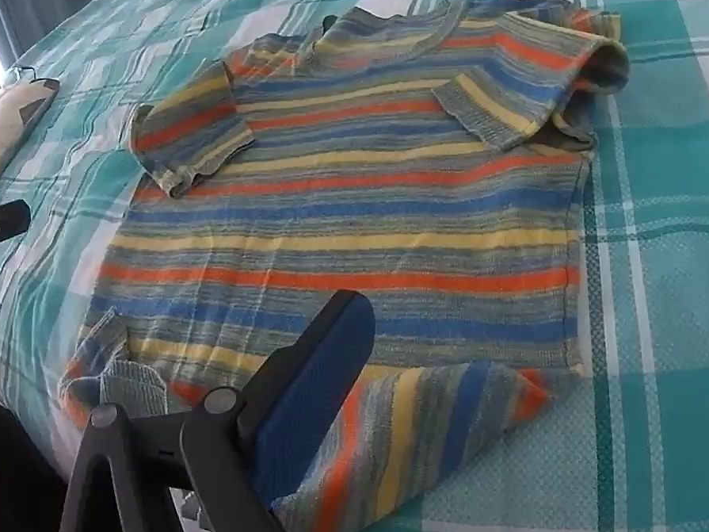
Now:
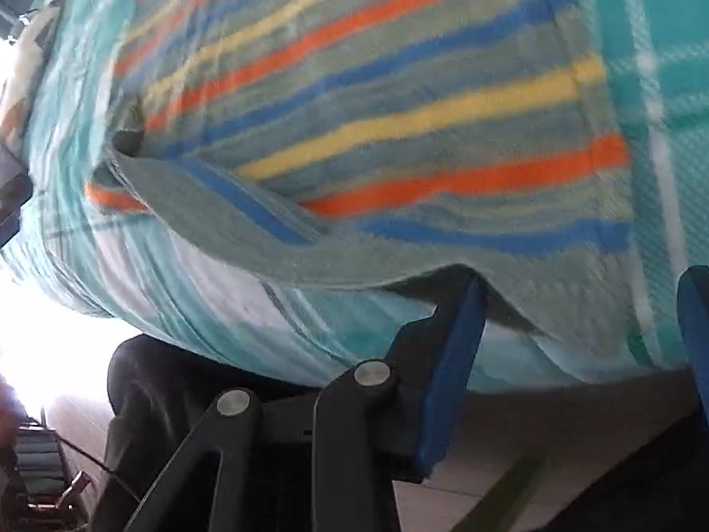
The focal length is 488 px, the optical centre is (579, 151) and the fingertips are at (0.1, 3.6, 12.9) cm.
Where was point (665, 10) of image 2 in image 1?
[681, 489]
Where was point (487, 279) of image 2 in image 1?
out of view
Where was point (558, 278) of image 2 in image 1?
out of view
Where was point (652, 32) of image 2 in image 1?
[668, 509]
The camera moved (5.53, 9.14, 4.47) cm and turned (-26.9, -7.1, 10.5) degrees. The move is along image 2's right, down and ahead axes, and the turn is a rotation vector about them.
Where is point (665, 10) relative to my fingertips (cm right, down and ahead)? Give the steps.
Match in image 1: (681, 489)
Lens distortion: too large to triangulate
Estimated depth ≈ 15.9 cm
Right of the camera ≈ 2.9 cm
Down from the camera ≈ -4.8 cm
Offset = (right, down, depth) − fingertips = (2.9, -4.8, 15.9) − (0.1, 3.6, 12.9) = (2.8, -8.4, 3.0) cm
Would the fingertips close on that exact spot? no
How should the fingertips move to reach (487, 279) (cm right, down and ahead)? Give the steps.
Match in image 1: out of view, so can't triangulate
Estimated depth ≈ 13.6 cm
Right of the camera ≈ -2.7 cm
Down from the camera ≈ 3.7 cm
Offset = (right, down, depth) − fingertips = (-2.7, 3.7, 13.6) − (0.1, 3.6, 12.9) = (-2.8, 0.1, 0.7) cm
Would the fingertips close on that exact spot? maybe
